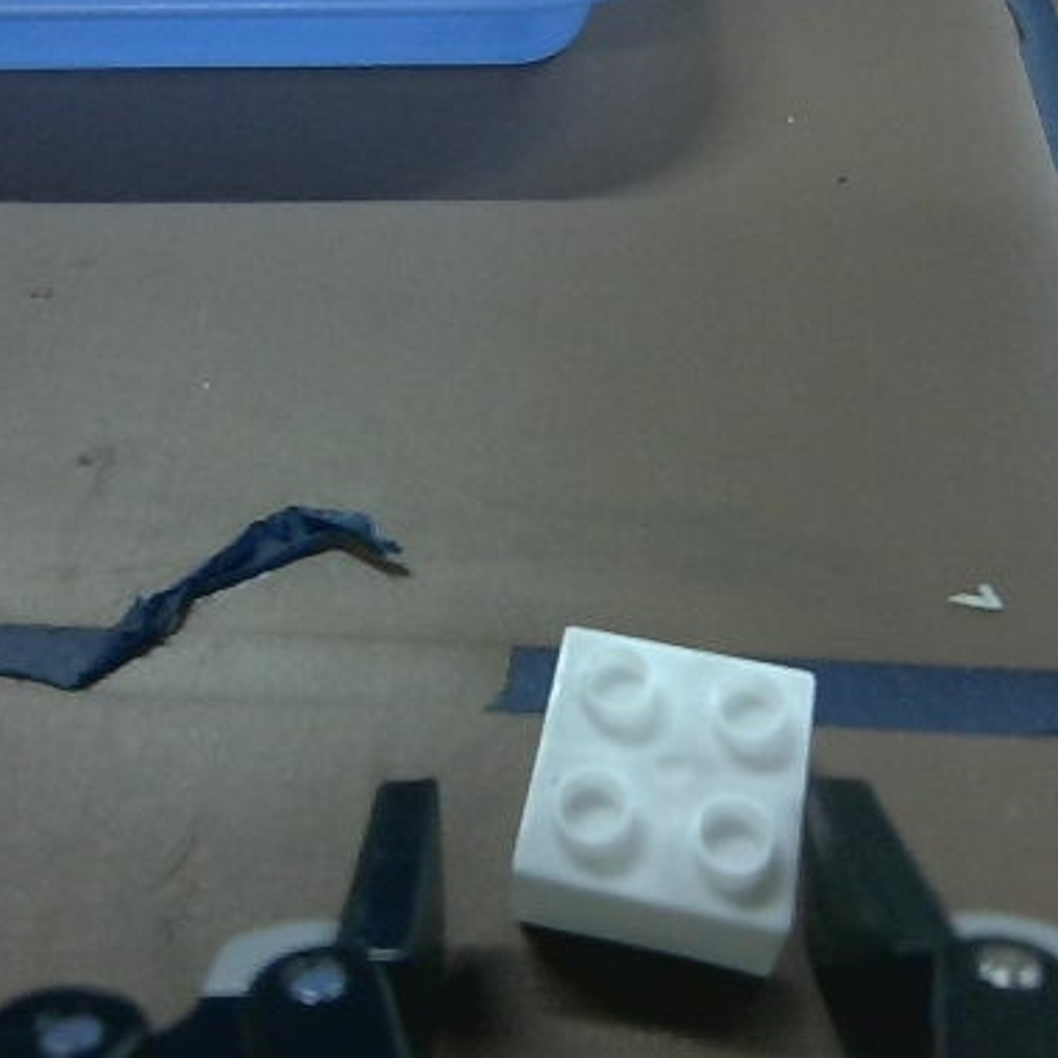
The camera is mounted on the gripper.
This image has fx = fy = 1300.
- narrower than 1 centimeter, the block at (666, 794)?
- No.
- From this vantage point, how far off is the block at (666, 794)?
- 148 millimeters.
